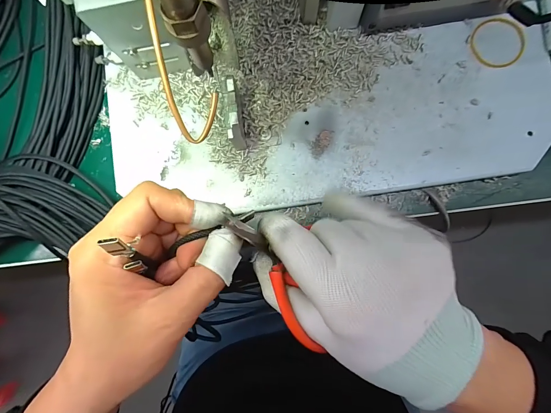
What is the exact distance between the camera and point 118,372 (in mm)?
143

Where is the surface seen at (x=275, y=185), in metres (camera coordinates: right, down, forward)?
(0.000, -0.019, 0.256)

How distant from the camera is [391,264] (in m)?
0.14

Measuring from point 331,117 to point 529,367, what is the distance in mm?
221

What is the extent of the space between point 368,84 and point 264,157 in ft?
0.38

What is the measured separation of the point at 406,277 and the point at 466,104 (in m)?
0.20

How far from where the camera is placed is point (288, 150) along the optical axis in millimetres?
258

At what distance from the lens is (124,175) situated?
263 mm

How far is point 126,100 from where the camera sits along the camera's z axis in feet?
0.88

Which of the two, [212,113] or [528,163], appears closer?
[212,113]

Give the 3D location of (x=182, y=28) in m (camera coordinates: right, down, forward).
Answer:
(-0.041, -0.078, 0.126)

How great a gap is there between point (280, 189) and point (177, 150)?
0.331ft

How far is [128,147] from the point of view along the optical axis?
0.870 ft

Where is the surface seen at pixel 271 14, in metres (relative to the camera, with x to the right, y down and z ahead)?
(-0.004, -0.178, 0.267)

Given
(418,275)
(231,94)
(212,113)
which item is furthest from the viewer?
(231,94)

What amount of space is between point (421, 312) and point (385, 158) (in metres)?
0.15

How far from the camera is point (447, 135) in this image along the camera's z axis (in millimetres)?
253

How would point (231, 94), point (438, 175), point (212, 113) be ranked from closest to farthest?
point (212, 113) < point (231, 94) < point (438, 175)

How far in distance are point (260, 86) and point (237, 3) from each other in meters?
0.09

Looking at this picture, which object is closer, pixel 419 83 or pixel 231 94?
pixel 231 94

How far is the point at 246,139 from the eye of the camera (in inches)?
10.02

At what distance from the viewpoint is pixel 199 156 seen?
261 mm

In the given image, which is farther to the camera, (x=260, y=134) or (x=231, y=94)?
(x=260, y=134)
